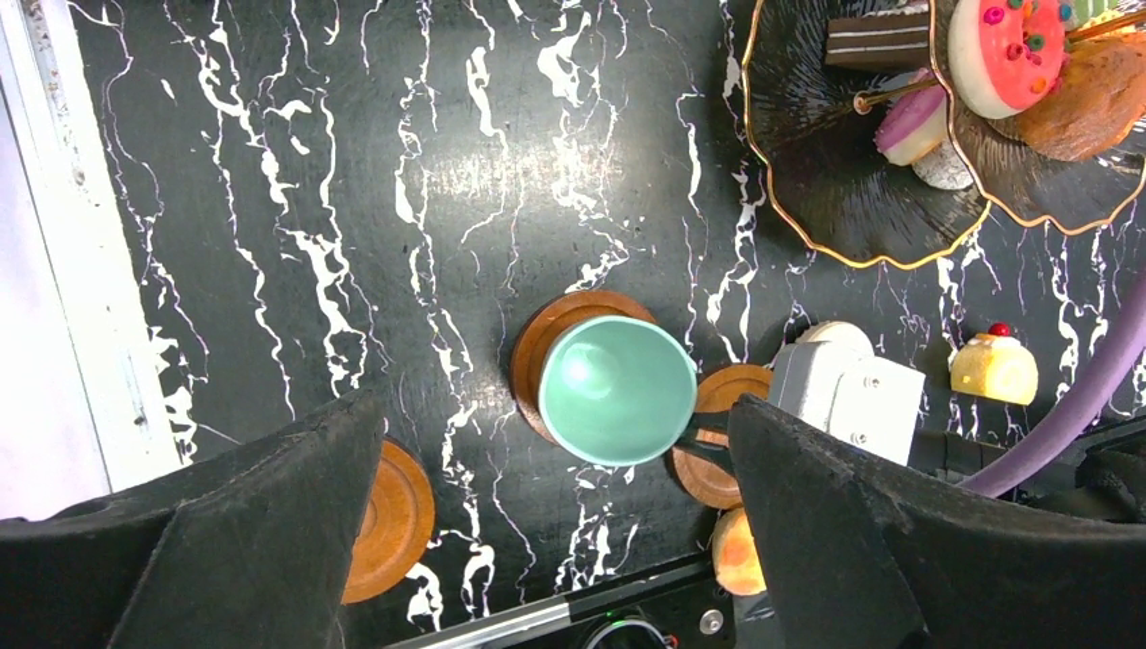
In reality, the teal cup is 93 millimetres wide.
The real-world distance between the donut near <1008, 33> and the teal cup near <618, 372> is approximately 266 millimetres.
In this image, the depth of the brown saucer near <583, 304> is roughly 383 millimetres.
